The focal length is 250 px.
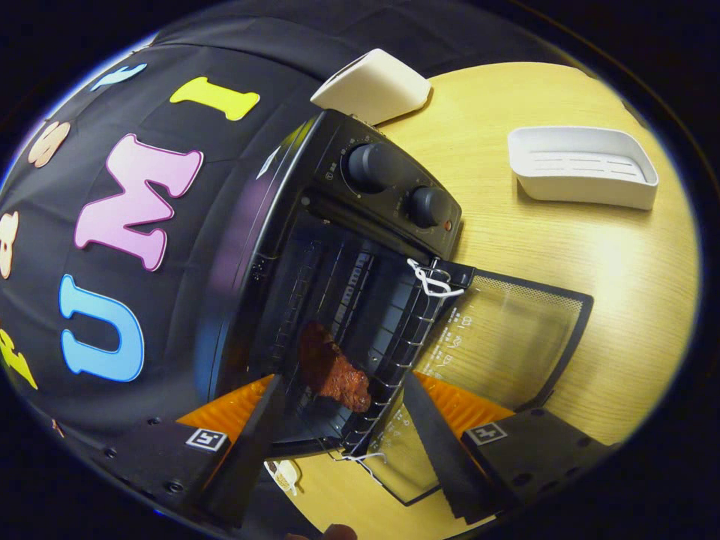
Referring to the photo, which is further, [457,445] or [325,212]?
[325,212]

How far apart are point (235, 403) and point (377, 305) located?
0.651 feet

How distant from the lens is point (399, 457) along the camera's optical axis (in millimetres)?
188

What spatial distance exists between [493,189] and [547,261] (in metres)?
0.11

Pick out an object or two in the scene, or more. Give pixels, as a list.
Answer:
- shallow rectangular tray (584, 166)
- wire rack (378, 323)
- light wood-grain table (603, 262)

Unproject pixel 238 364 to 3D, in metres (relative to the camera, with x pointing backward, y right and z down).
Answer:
(-0.119, -0.069, 0.062)

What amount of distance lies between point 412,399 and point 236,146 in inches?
29.19

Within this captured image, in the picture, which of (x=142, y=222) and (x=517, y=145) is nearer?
(x=517, y=145)

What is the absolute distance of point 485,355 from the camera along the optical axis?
0.608 ft

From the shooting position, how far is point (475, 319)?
206mm

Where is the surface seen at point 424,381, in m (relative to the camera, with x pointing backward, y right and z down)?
(-0.127, 0.040, 0.074)

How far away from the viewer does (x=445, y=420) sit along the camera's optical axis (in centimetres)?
8.3

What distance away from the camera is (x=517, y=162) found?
163 mm

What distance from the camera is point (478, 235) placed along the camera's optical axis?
0.23 metres

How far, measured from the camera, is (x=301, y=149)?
0.392 ft

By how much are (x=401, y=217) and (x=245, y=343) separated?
0.14 metres

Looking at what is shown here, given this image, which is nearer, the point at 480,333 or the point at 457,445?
the point at 457,445

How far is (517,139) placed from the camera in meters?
0.16
